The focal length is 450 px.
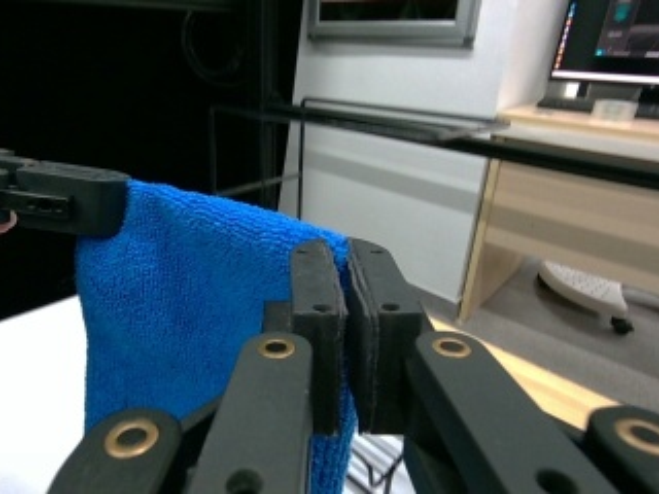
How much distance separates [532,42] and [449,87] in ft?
0.93

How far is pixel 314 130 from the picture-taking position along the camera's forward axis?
1.81 metres

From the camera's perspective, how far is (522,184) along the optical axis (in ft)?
4.65

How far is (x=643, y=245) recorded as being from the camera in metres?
1.27

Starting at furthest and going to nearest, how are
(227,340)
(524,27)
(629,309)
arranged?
(629,309) → (524,27) → (227,340)

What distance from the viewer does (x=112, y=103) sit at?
4.292 ft

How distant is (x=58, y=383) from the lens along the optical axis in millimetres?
415

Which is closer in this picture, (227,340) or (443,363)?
(443,363)

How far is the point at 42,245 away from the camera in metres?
1.36

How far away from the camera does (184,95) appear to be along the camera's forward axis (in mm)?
1487

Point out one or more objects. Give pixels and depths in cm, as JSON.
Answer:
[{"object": "cloth", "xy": [178, 299], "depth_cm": 16.6}]

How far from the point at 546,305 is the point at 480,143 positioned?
968mm

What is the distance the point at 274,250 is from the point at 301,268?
0.03 meters

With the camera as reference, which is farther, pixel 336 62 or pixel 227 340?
pixel 336 62

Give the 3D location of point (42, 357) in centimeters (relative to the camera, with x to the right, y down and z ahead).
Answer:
(-30.2, 11.6, 44.7)

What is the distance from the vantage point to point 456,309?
5.425 ft

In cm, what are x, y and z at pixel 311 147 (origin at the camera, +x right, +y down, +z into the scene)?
(-7.6, -41.1, 184.1)

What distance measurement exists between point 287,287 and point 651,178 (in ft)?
3.37
